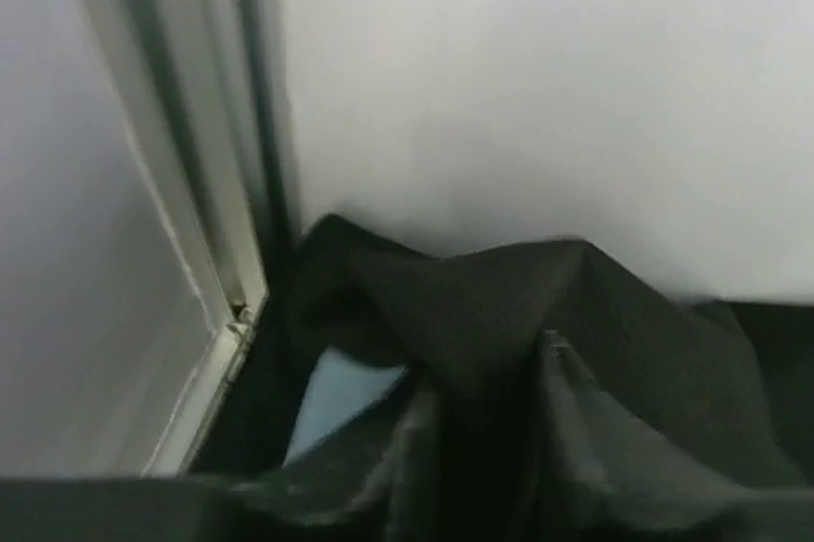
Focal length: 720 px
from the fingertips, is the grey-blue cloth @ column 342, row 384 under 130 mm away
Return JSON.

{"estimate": true}

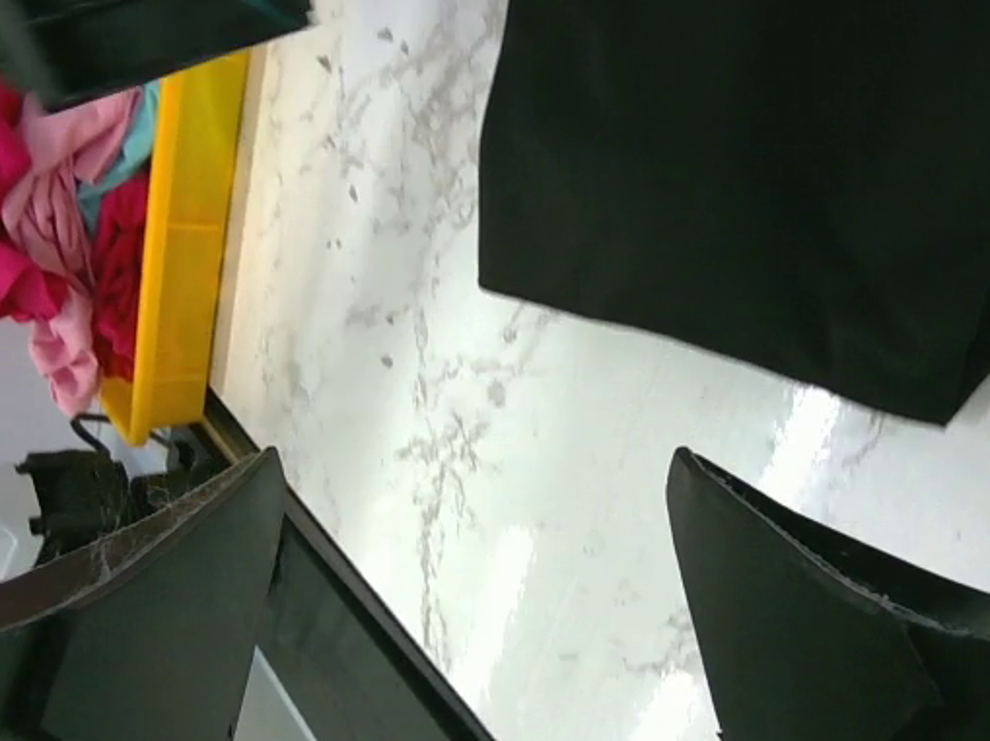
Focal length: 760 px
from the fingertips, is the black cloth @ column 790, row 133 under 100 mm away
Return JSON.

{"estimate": false}

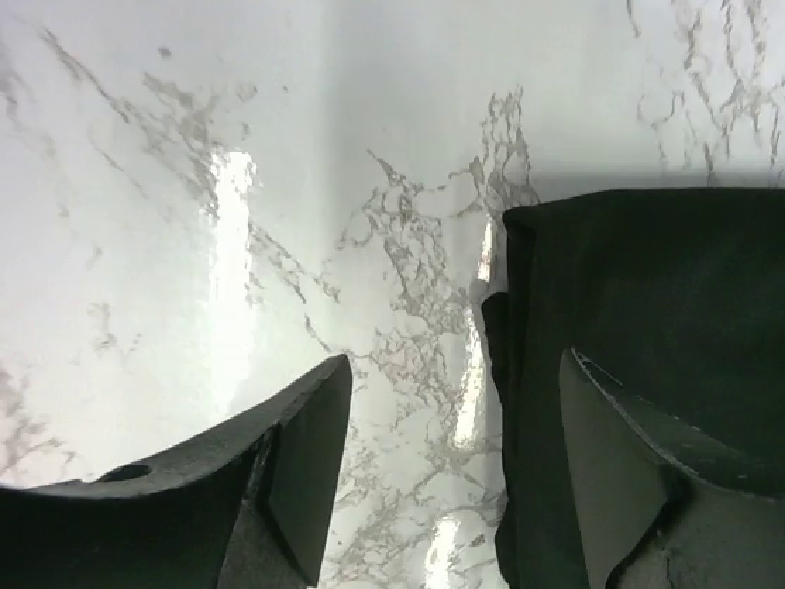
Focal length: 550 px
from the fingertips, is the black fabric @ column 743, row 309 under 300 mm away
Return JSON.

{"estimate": true}

